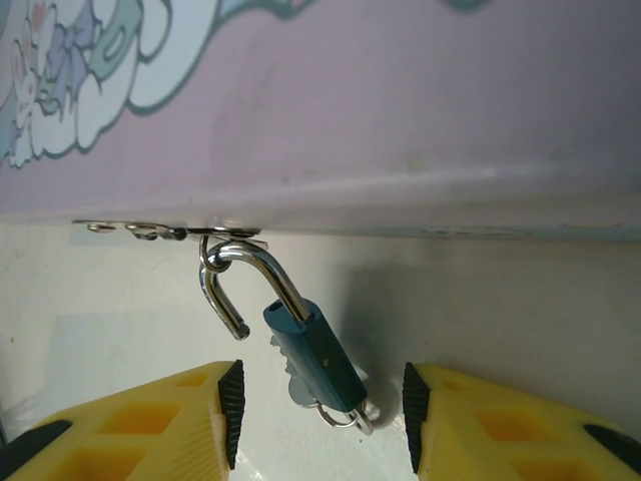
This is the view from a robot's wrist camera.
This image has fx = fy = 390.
[INFO] point (567,396) distance from viewpoint: 0.08 m
[INFO] range the silvery shackle seen at (288,294) to point (614,249): 0.07 m
[INFO] point (48,343) vs the silvery shackle seen at (288,294) depth delta: 0.20 m
[INFO] nearer item, point (467,248) vs point (349,299): point (467,248)
[INFO] camera-to-point (297,295) distance: 0.09 m
[INFO] point (614,249) depth (from camera): 0.07 m
[INFO] point (430,413) range from camera: 0.07 m
